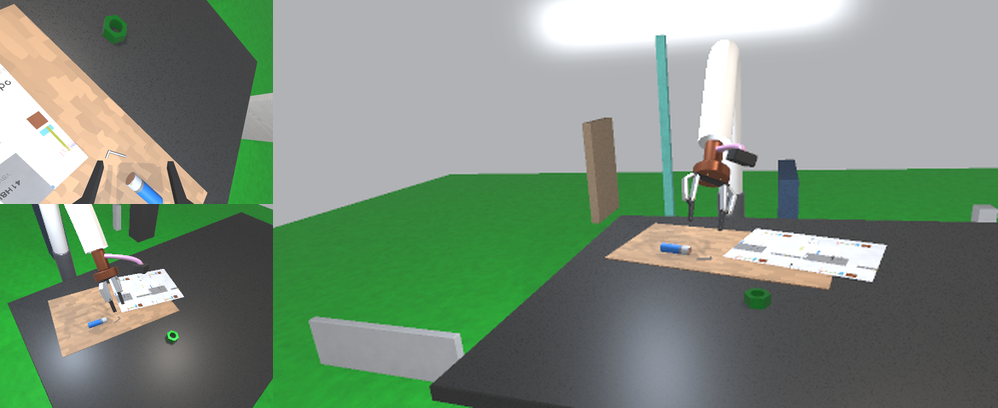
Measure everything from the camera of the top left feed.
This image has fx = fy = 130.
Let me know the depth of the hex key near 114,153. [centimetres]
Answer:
20.4 centimetres from the camera.
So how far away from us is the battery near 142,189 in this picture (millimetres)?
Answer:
Around 198 millimetres.
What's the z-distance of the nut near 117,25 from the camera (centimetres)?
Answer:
23.4 centimetres from the camera.
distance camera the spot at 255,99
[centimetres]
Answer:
About 93.5 centimetres from the camera.
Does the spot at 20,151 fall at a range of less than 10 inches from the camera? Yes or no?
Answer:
Yes.
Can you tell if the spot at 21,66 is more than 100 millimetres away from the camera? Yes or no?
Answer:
Yes.
